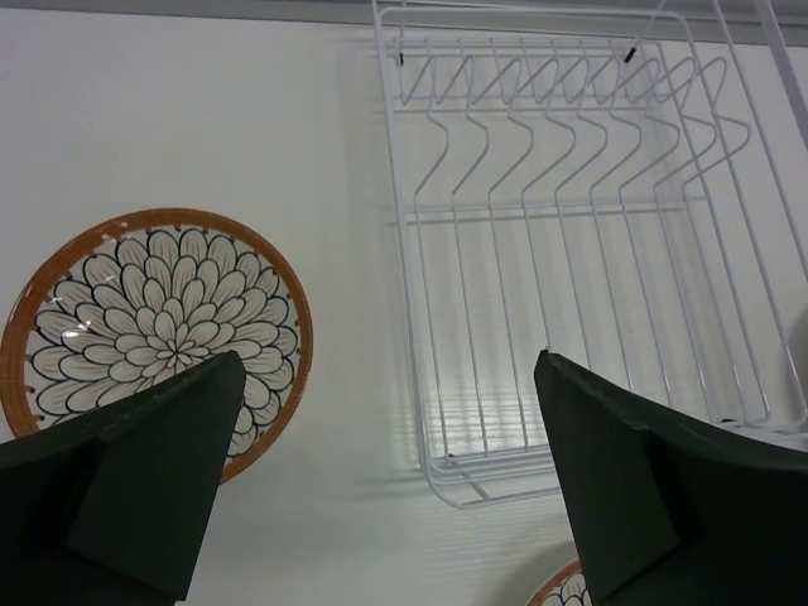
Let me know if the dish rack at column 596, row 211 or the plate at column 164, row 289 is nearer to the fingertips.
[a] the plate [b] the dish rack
a
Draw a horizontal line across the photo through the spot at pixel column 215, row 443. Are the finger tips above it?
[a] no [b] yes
b
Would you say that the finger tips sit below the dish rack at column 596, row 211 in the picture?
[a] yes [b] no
a
